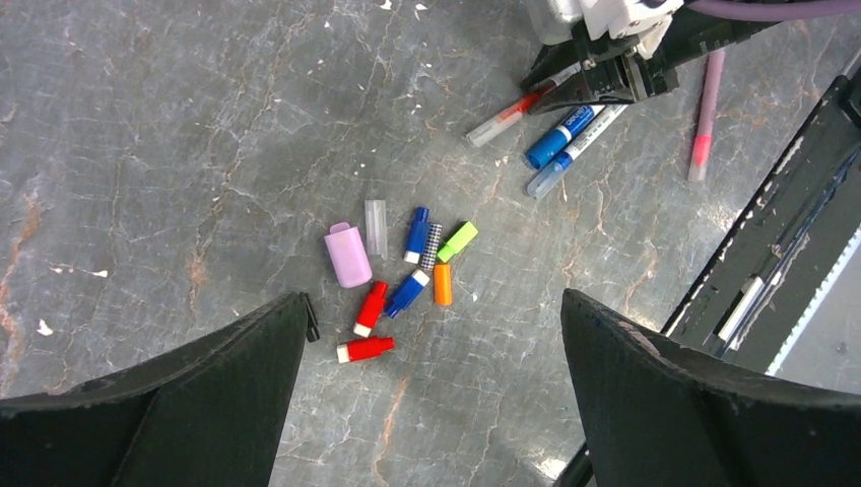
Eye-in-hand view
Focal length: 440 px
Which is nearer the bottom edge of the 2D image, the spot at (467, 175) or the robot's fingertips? the robot's fingertips
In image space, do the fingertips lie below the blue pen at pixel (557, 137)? yes
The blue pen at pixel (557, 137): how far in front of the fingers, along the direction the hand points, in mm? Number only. 197
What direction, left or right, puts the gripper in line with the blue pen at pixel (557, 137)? right
